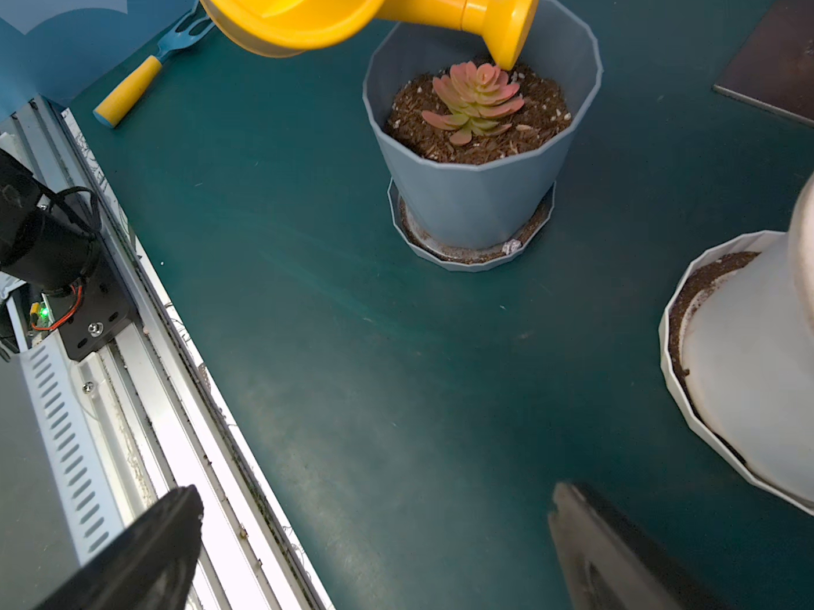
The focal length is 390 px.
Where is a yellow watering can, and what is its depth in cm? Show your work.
Location: (294, 3)
Edge pixels: (204, 8), (534, 18)
Size in the image = √((534 - 204)² + (18 - 8)²) = 330 px
Real size ≈ 15.2 cm
Distance from the camera = focal length × real size / size in the image = 390 × 15.2 / 330 = 18.0 cm
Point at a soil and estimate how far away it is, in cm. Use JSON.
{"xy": [421, 125], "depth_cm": 27.7}
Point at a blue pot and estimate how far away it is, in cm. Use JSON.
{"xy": [476, 199], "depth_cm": 23.8}
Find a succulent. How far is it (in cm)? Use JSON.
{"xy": [476, 96], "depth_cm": 26.2}
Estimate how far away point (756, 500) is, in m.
0.237
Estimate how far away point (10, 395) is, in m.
0.375
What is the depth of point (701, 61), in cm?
35.9
